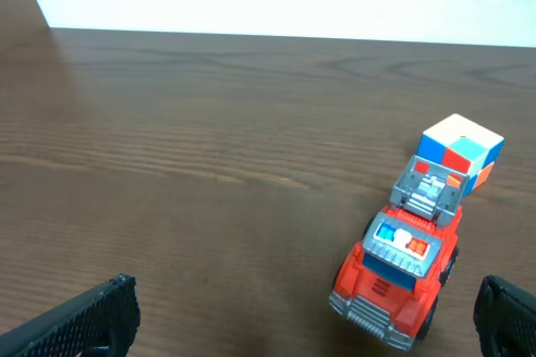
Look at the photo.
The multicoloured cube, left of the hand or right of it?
Right.
